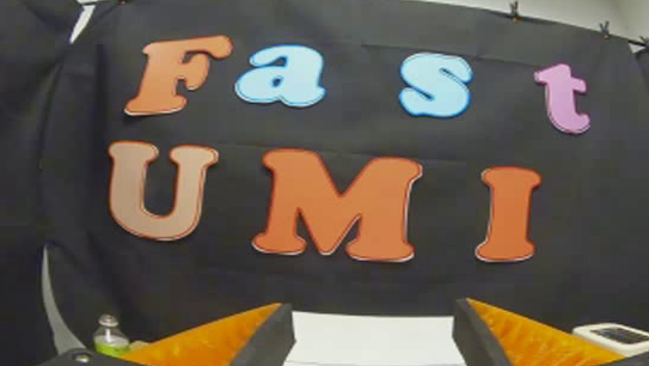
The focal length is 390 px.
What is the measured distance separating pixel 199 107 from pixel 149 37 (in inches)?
14.31

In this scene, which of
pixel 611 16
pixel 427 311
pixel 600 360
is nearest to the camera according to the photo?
pixel 600 360

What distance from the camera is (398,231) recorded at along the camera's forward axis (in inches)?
34.14

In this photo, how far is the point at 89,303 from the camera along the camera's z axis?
90.5cm

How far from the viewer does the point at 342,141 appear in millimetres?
912

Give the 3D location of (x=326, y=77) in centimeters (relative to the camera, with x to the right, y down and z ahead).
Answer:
(0.3, -31.4, 96.6)

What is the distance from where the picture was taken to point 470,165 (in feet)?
2.827

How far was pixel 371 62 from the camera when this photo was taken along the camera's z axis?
0.964 m

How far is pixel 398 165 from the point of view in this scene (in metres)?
0.885

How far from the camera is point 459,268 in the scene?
0.836 metres

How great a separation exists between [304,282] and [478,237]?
16.77 inches

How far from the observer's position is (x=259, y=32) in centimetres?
102.7

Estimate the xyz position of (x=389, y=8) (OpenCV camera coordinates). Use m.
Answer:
(0.187, -0.595, 1.030)

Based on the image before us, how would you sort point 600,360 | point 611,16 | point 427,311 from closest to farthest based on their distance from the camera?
point 600,360
point 427,311
point 611,16

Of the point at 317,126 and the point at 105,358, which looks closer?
the point at 105,358

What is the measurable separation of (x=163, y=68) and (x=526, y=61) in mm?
1037

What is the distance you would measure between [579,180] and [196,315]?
1045mm

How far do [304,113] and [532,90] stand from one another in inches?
24.01

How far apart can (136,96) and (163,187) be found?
12.72 inches

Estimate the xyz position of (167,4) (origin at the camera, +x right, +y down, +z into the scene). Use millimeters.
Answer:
(-543, -661, 1074)

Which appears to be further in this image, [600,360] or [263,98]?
[263,98]

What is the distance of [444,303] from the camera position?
829 millimetres

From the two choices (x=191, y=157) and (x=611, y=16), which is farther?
(x=611, y=16)
